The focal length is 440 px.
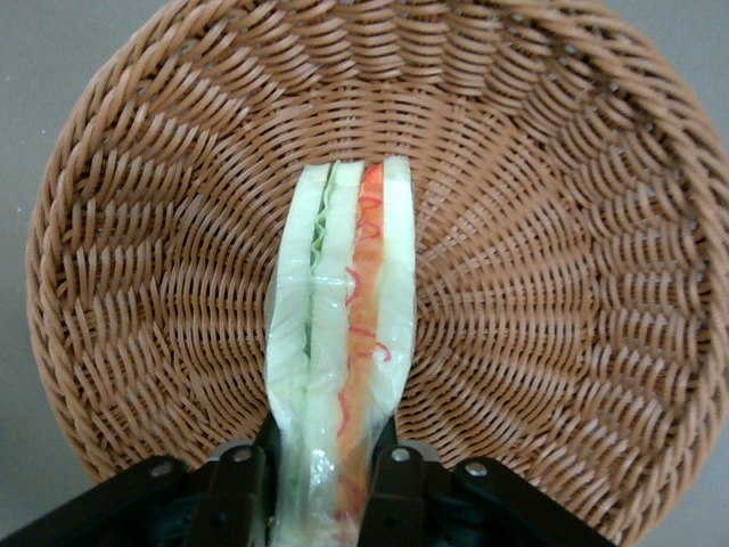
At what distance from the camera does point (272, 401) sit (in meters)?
0.14

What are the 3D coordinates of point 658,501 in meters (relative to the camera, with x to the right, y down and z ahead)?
(0.124, 0.094, 0.186)

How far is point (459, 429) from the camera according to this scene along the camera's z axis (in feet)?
0.77

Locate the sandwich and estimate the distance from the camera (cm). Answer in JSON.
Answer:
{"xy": [343, 343], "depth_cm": 14.4}

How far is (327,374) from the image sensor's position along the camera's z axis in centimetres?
14.0

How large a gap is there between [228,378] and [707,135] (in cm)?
23.4

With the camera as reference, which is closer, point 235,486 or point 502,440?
point 235,486

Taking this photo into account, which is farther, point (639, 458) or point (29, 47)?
point (29, 47)

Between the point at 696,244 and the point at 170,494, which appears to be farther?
the point at 696,244

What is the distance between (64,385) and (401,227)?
0.16 metres

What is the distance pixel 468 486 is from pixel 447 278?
0.12m

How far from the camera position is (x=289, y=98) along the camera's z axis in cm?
20.5

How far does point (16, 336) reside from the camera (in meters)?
0.25

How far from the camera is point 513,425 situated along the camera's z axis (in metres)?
0.23

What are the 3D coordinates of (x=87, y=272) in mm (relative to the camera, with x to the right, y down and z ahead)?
(-126, -3, 197)

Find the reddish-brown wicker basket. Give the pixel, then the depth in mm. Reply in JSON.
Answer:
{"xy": [547, 262], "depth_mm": 212}

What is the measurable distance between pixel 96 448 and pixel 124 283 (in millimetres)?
76

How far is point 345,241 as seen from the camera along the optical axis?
15.8 centimetres

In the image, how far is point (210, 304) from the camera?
0.23m
